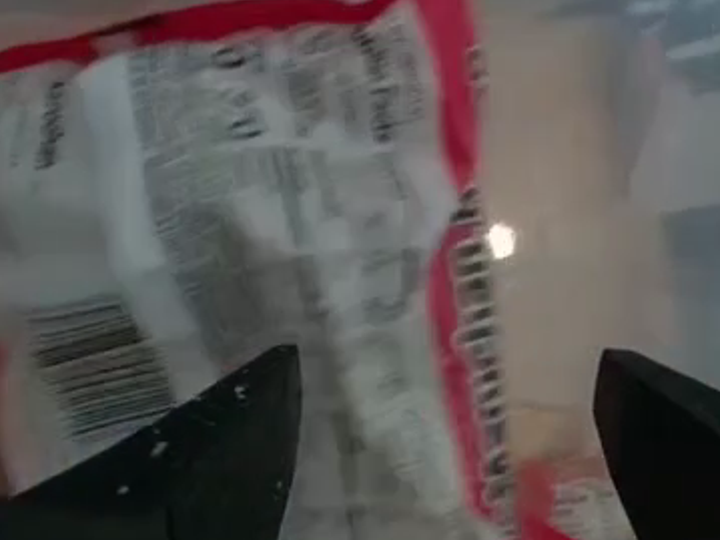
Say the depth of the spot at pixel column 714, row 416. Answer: 2.9 inches.
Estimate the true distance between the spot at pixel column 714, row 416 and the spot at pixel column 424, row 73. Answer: 3.3 inches.
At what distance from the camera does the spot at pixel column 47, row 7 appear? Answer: 6.2 inches.
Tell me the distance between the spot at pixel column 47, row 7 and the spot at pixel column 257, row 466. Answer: 5.2 inches.
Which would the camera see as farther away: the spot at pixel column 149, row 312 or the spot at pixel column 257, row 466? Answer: The spot at pixel column 149, row 312.
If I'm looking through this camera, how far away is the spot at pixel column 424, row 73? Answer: 5.1 inches.
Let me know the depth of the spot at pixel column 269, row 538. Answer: 3.5 inches.
